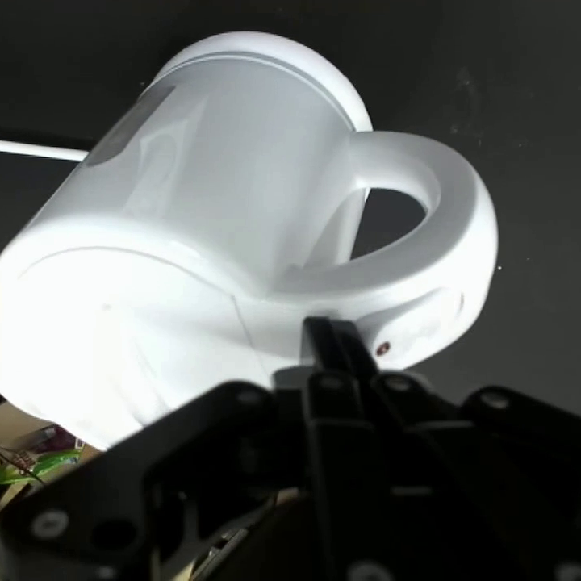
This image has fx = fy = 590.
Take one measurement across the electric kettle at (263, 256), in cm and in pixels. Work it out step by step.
True span ≈ 17.7 cm
Opposite edges: (98, 447), (373, 131)
Apparent span = sqrt((373 - 98)^2 + (447 - 131)^2) = 419 px
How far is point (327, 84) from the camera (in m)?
0.282
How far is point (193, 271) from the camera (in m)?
0.175
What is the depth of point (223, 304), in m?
0.178
